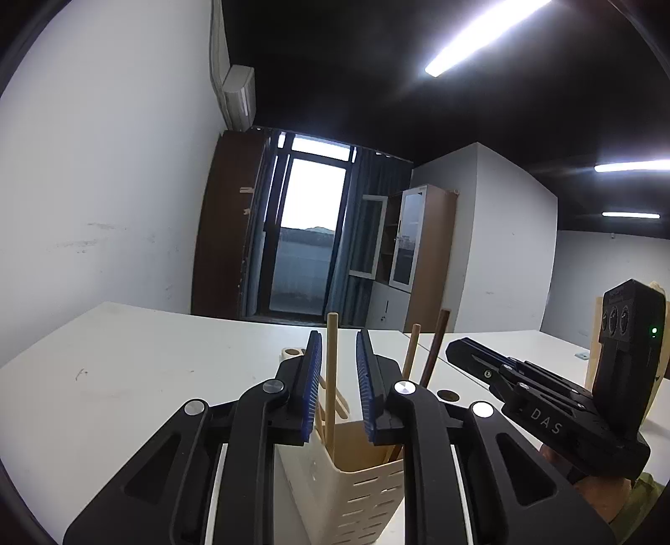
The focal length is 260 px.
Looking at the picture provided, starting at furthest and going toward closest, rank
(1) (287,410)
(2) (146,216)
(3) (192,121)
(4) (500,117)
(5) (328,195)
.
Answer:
1. (5) (328,195)
2. (4) (500,117)
3. (3) (192,121)
4. (2) (146,216)
5. (1) (287,410)

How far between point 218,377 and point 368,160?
3.315 metres

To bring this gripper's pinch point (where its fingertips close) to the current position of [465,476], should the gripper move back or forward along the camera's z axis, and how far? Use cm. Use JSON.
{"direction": "back", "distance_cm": 7.6}

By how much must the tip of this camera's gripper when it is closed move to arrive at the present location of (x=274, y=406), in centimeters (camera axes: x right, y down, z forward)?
(-2.1, 0.6, -5.6)

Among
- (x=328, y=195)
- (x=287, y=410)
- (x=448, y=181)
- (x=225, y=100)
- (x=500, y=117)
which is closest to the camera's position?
(x=287, y=410)

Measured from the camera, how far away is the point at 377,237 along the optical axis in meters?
3.094

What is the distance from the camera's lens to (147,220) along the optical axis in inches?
39.63

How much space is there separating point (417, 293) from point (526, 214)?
1627 mm

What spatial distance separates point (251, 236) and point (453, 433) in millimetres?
2704

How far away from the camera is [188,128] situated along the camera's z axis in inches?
46.50

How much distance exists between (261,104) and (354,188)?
5.203 feet

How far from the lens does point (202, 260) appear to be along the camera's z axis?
6.544 feet

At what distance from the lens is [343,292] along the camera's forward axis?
3.305 meters

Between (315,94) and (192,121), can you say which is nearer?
(192,121)

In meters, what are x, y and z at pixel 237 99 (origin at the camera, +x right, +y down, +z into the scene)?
(-0.834, -1.459, 1.612)

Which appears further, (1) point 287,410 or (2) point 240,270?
(2) point 240,270

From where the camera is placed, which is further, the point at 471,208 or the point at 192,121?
the point at 471,208

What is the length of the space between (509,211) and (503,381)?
279.1cm

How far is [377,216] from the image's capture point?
311.1 centimetres

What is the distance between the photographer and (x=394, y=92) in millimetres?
1931

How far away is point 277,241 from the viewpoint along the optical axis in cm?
319.0

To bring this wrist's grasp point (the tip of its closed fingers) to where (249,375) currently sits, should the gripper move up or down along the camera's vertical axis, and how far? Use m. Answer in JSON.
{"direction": "down", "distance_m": 0.171}

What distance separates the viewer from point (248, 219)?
6.700 feet

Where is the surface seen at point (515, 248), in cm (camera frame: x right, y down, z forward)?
(188.6, -32.6, 228.0)

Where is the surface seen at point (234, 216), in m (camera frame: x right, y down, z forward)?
(-0.888, -0.527, 2.011)

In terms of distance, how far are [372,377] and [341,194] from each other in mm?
3421

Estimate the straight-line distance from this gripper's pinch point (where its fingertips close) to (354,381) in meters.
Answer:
0.471
